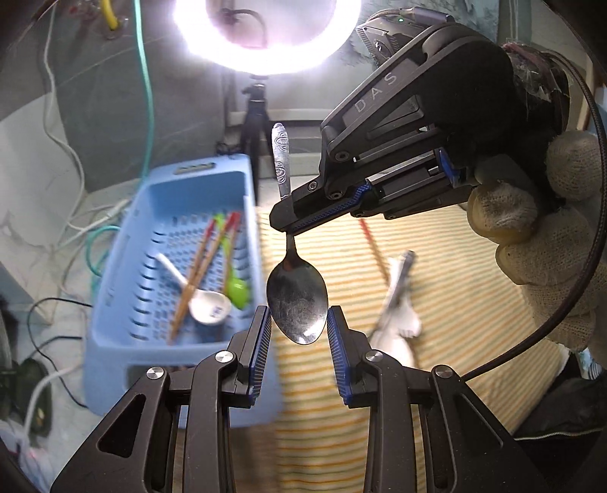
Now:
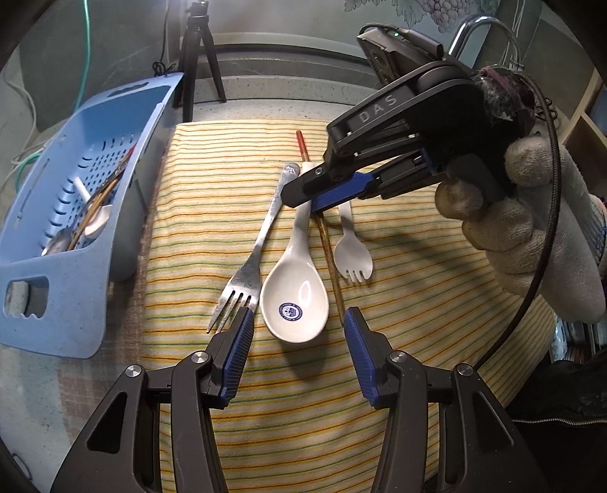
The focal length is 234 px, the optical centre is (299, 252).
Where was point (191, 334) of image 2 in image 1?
[328, 389]
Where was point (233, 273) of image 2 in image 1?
hidden
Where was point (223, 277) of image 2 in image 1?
hidden
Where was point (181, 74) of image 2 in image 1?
[245, 157]
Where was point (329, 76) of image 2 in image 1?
hidden
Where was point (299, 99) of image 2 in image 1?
hidden
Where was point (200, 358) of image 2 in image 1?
on the gripper
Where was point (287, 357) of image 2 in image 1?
hidden
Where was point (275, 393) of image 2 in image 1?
hidden
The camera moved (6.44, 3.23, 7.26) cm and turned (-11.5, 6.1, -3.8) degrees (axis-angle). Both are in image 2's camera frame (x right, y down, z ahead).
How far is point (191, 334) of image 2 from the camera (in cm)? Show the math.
Match in image 1: (328, 389)
Lens distortion: too large to triangulate
Depth by eye ≈ 12.6 cm
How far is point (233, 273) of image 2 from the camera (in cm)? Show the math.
Match in image 1: hidden, so can't triangulate
Depth by eye ≈ 15.6 cm
